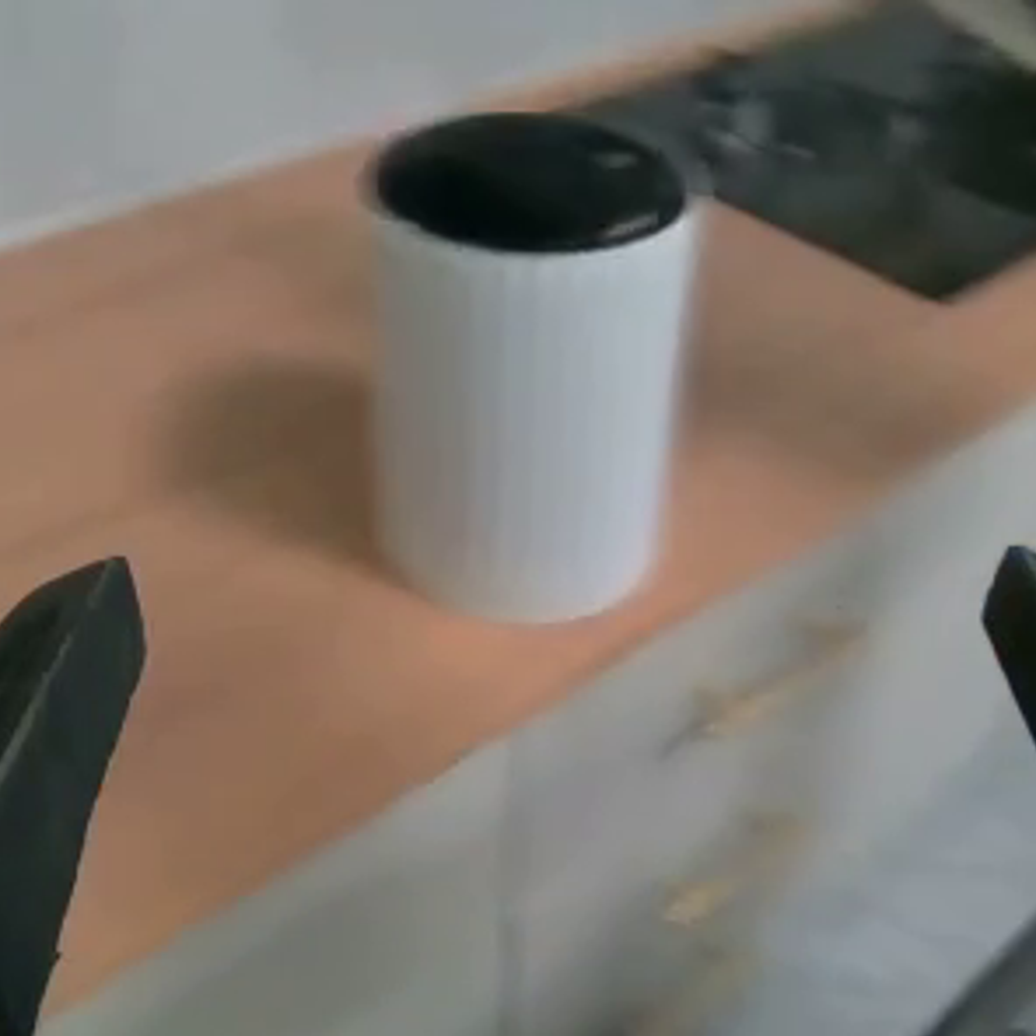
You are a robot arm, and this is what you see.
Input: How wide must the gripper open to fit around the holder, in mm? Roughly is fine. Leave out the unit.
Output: 134
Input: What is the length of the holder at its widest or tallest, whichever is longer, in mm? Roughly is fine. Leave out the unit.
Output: 240
